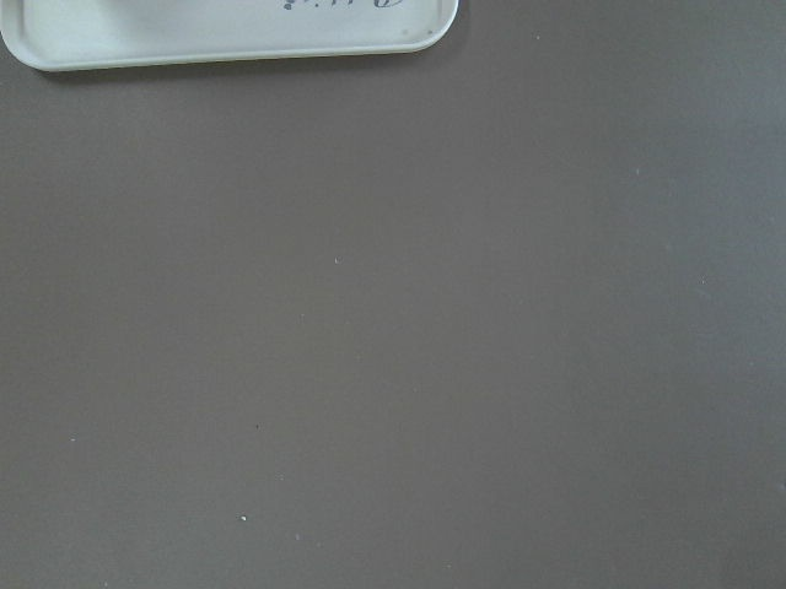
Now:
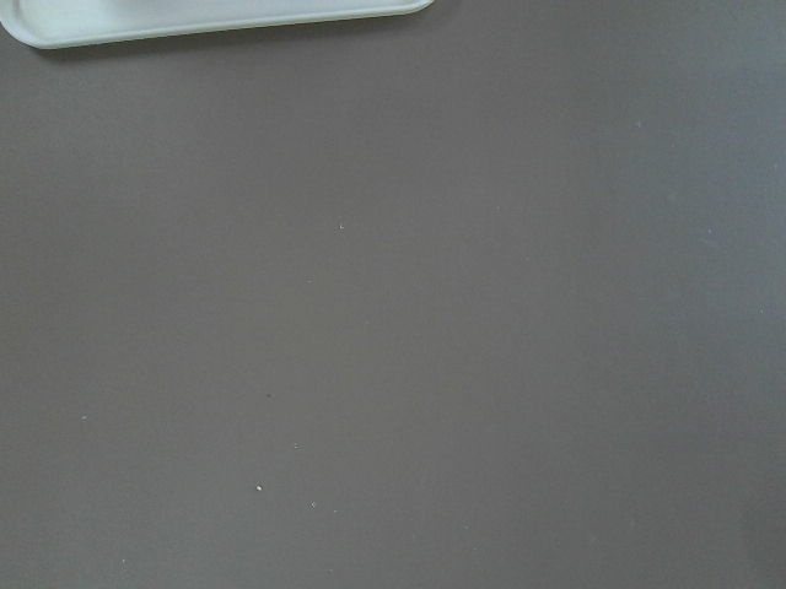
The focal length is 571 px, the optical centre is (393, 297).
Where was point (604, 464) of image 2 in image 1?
[587, 509]
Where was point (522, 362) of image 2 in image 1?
[510, 404]
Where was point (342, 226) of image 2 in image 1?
[337, 261]
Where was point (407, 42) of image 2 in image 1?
[409, 80]
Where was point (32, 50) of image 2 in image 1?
[34, 72]
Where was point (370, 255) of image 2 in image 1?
[364, 291]
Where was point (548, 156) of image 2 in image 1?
[545, 200]
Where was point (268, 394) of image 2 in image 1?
[256, 425]
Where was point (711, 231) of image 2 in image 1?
[704, 282]
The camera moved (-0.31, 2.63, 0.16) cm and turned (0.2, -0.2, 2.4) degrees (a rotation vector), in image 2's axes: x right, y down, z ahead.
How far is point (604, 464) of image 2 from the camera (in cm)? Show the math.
Same point in image 1: (587, 509)
Lens distortion: small
Without the rotation = (587, 509) rotated by (-0.2, 0.2, -2.4) degrees = (598, 503)
Parallax in y = 503 - 464 = 39 px
Pixels from centre = 503 - 297 = 206 px
Depth = (focal length * move down - pixels from centre * move ahead) / parallax = (571 * 2.63 - 206 * 0.16) / 39 = (1501.73 - 32.96) / 39 = 1468.77 / 39 = 37.7 cm
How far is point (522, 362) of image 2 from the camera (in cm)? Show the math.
Same point in image 1: (510, 404)
Lens distortion: small
Without the rotation = (510, 404) rotated by (-0.2, 0.2, -2.4) degrees = (517, 401)
Parallax in y = 401 - 362 = 39 px
Pixels from centre = 401 - 297 = 104 px
Depth = (focal length * move down - pixels from centre * move ahead) / parallax = (571 * 2.63 - 104 * 0.16) / 39 = (1501.73 - 16.64) / 39 = 1485.09 / 39 = 38.1 cm
